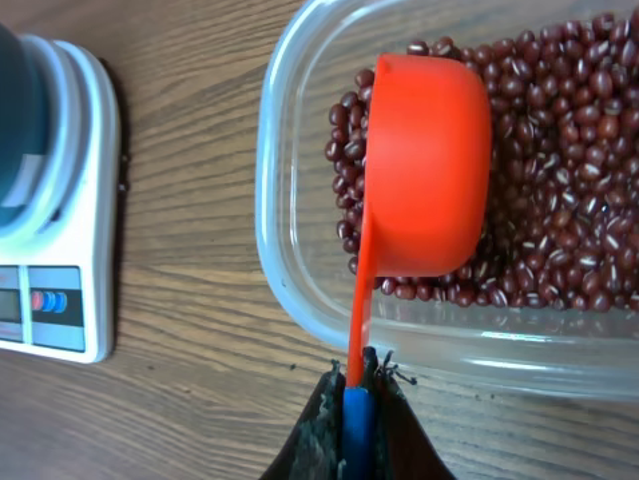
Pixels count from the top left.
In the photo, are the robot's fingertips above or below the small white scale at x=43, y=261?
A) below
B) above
A
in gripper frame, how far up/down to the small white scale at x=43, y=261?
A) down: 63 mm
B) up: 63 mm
A
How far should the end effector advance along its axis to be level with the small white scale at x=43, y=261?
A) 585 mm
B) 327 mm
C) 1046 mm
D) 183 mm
D
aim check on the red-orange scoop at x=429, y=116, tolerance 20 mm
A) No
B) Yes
A
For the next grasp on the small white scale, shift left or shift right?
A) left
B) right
A
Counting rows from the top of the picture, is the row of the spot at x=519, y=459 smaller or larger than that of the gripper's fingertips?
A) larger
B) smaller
A
